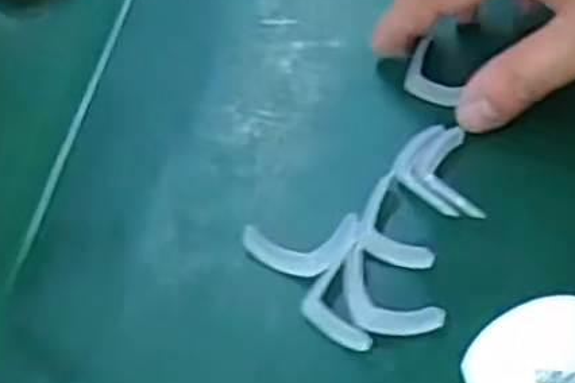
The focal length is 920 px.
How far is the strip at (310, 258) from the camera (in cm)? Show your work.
Opposite edges: (242, 244), (356, 231)
Real size ≈ 4.6 cm
Size in pixels = √((356 - 242)² + (244 - 231)²) = 115 px
Depth = focal length × real size / size in pixels = 920 × 4.6 / 115 = 36.8 cm
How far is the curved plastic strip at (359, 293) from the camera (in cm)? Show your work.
Opposite edges: (348, 254), (440, 328)
Real size ≈ 4.5 cm
Size in pixels = √((440 - 348)² + (328 - 254)²) = 118 px
Depth = focal length × real size / size in pixels = 920 × 4.5 / 118 = 35.1 cm
